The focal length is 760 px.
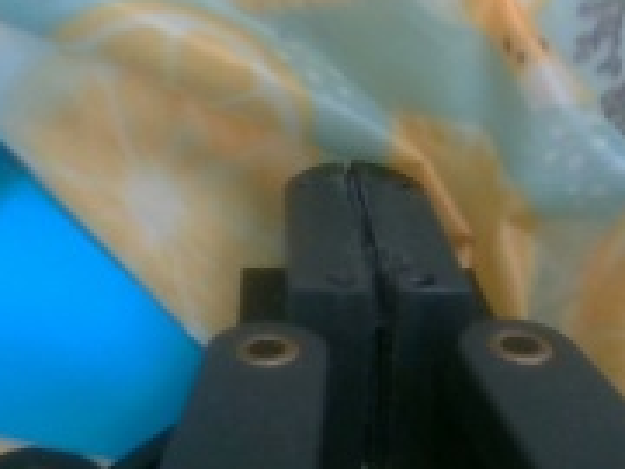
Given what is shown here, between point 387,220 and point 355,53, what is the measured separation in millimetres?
66

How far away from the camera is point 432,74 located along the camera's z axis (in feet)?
0.487

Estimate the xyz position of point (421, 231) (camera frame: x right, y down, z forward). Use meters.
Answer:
(0.013, -0.001, 0.094)

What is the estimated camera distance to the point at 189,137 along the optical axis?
0.515 ft

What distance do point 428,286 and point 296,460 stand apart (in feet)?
0.092

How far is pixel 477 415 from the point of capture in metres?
0.069

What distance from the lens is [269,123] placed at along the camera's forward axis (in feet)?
0.493

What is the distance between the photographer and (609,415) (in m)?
0.066

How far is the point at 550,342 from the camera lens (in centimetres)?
7.5

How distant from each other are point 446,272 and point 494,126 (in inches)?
2.86

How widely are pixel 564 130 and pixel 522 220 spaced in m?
0.019

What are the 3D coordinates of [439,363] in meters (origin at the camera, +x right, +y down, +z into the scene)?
(0.013, 0.013, 0.081)

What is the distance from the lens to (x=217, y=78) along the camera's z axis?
5.89 inches

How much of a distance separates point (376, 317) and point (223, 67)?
3.25 inches

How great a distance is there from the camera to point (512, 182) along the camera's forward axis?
0.490 ft

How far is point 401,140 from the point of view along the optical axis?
14.7 centimetres

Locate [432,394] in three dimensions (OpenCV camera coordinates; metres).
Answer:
(0.013, 0.017, 0.082)
